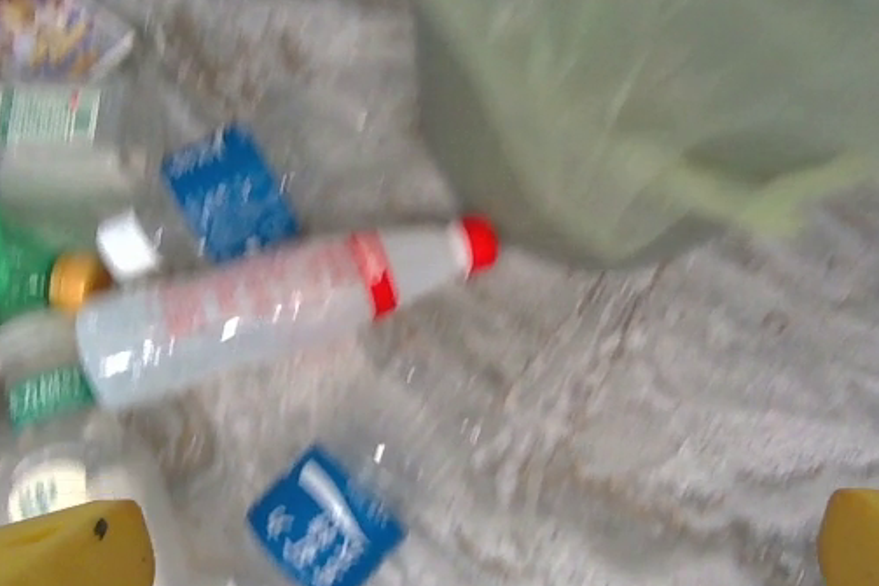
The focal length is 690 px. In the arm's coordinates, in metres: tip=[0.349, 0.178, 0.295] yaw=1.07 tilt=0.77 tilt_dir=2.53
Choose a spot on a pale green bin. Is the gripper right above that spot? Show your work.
Pale green bin: at (705, 25)
Spot straight below the gripper: (429, 509)
Error right in the picture ~ 0.046 m
Error up in the picture ~ 0.093 m
Picture right, in the arm's axes = (cos(yaw), sin(yaw)) = (cos(1.07), sin(1.07)) = (0.480, 0.877)
Picture up, in the arm's axes = (-sin(yaw), cos(yaw)) = (-0.877, 0.480)
Move = error right * picture right + error up * picture up = 0.046 * (0.480, 0.877) + 0.093 * (-0.877, 0.480) = (-0.059, 0.085) m
Goal = tip + move = (0.349, 0.178) + (-0.059, 0.085) = (0.290, 0.263) m
Distance to move = sqrt((-0.059)**2 + 0.085**2) = 0.103 m
Lined up (within 0.02 m)? 0.103 >= 0.02, so no
